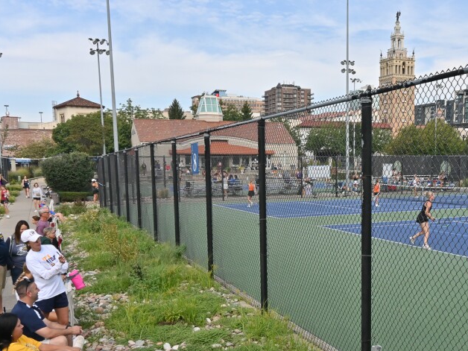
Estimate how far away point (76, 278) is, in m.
7.184
